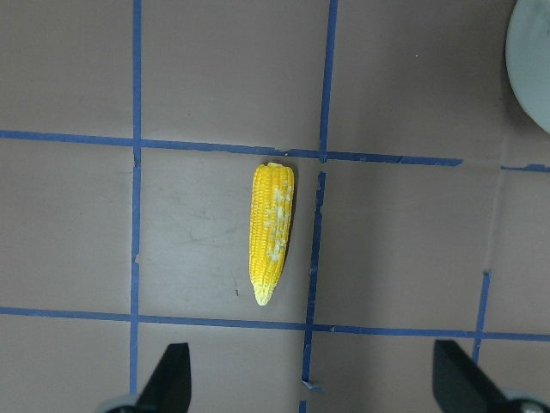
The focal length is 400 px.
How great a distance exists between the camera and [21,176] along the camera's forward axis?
0.513 m

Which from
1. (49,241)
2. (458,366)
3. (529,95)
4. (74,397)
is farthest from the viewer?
(74,397)

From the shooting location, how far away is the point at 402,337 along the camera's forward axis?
561mm

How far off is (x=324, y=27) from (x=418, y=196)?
0.248 metres

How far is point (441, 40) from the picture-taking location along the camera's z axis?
0.498 m

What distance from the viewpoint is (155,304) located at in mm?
545

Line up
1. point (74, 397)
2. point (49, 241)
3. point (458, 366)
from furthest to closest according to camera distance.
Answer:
point (74, 397) → point (49, 241) → point (458, 366)

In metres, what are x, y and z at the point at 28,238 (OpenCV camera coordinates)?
(-0.329, 0.041, 0.526)

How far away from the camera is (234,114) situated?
0.507 metres

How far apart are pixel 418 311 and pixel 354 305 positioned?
0.295ft

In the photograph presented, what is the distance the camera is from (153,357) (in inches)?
21.93

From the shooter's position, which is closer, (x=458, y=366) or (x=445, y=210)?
(x=458, y=366)

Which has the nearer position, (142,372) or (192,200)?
(192,200)

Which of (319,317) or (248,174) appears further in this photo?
(319,317)

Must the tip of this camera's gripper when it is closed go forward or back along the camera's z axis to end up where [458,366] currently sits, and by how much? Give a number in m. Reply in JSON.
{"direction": "back", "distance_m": 0.036}

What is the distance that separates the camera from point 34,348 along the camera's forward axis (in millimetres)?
551

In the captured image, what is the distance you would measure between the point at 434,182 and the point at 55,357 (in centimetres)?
57.1

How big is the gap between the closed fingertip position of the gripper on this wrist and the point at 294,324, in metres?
0.408

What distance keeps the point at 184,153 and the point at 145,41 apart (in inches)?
5.63

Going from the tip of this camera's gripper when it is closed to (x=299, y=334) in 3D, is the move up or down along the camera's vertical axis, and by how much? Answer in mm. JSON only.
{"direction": "down", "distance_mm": 119}

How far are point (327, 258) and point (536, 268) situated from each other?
0.953 ft

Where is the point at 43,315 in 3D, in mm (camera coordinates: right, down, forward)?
(-320, 147, 544)

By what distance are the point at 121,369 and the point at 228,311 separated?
0.566 feet

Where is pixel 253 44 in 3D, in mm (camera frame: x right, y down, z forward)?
(-29, -203, 494)

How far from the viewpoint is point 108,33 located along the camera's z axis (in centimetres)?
48.8

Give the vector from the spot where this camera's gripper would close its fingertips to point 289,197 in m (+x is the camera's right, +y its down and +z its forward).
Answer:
(0.002, -0.070, 0.325)

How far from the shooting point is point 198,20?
0.488 metres
